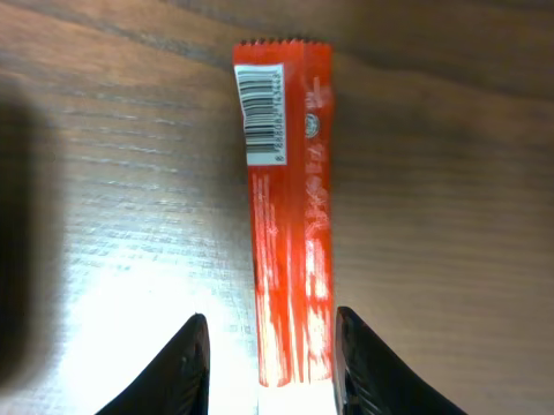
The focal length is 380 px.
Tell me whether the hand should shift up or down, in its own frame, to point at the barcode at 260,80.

up

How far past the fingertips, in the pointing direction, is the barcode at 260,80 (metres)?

0.058 metres

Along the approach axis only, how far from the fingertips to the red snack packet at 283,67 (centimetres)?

5.9 centimetres

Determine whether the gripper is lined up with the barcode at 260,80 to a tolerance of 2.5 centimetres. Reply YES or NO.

NO

